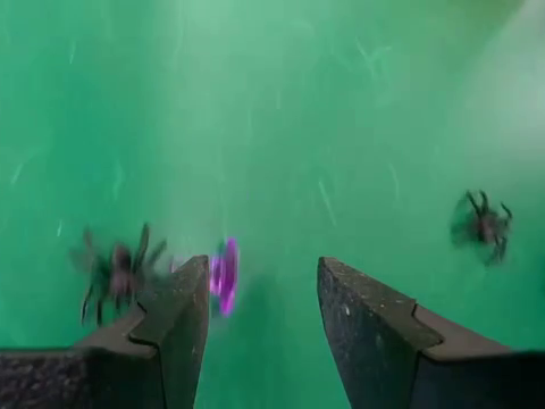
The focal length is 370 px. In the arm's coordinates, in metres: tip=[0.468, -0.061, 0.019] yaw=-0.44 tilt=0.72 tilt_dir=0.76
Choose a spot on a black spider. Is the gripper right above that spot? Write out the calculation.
Black spider: pixel (120, 273)
Going straight down, the gripper lands at: (245, 279)
Offset right in the picture: about -0.041 m
Offset up in the picture: about 0.000 m
Picture right, in the arm's axes = (cos(yaw), sin(yaw)) = (cos(-0.44), sin(-0.44)) = (0.905, -0.426)
Picture up, in the arm's axes = (-sin(yaw), cos(yaw)) = (0.426, 0.905)
Move = offset right * picture right + offset up * picture up = -0.041 * (0.905, -0.426) + 0.000 * (0.426, 0.905) = (-0.037, 0.017) m
Goal = tip + move = (0.468, -0.061) + (-0.037, 0.017) = (0.431, -0.044) m
Length of the move = sqrt((-0.037)^2 + 0.017^2) = 0.041 m
Lined up (within 0.02 m)? 0.041 >= 0.02, so no
